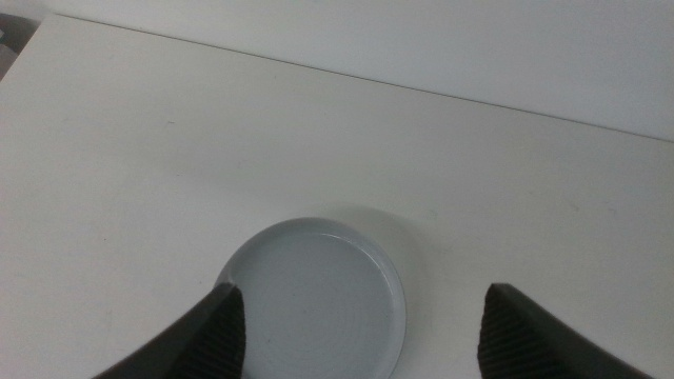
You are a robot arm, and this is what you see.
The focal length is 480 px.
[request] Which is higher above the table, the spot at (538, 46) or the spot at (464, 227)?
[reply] the spot at (538, 46)
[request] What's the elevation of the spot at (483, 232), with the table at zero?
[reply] around 0.0 centimetres
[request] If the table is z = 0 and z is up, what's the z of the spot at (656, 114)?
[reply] around 2.2 centimetres
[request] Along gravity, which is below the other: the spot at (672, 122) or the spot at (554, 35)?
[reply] the spot at (672, 122)
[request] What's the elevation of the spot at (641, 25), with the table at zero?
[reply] around 12.5 centimetres
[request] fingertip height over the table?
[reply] around 33.7 centimetres
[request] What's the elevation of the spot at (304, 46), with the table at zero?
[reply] around 2.1 centimetres
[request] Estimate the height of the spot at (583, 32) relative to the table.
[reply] around 10.7 centimetres
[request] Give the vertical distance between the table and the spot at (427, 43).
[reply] around 6.2 centimetres
